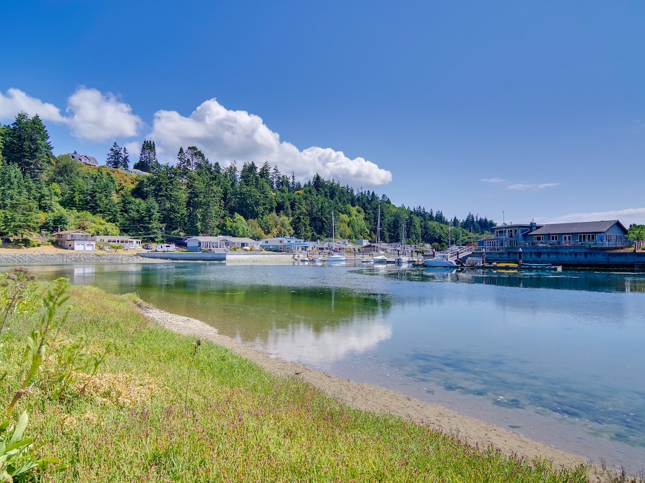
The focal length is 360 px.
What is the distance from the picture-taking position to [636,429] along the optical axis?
29.9 feet

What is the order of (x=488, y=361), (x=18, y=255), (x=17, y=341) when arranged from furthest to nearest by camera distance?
(x=18, y=255)
(x=488, y=361)
(x=17, y=341)

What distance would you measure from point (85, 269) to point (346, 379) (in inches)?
2521

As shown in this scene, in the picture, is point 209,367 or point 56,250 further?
point 56,250

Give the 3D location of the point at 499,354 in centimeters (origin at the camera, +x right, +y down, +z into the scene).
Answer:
(774, 498, 1560)

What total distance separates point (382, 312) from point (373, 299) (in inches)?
244

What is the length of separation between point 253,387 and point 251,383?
1.33ft

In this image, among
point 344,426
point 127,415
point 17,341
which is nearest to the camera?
point 127,415

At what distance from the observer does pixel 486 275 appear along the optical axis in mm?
63026

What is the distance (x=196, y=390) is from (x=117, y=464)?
120 inches

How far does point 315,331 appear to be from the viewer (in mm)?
19244

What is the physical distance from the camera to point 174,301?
29087mm

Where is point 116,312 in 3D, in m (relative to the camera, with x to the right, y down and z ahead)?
(-9.35, 3.23, 16.23)

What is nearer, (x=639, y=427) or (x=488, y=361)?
(x=639, y=427)

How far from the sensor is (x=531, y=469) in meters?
5.60

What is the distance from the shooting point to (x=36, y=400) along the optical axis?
5.30 metres

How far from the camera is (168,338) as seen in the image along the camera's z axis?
41.6 feet

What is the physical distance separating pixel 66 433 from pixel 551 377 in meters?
14.4

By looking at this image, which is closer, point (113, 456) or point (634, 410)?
point (113, 456)

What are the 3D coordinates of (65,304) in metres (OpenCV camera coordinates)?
(-11.35, 2.82, 15.82)

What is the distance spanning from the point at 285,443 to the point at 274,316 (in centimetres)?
1909

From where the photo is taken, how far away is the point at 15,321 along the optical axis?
10.1m

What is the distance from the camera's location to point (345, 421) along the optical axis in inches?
262
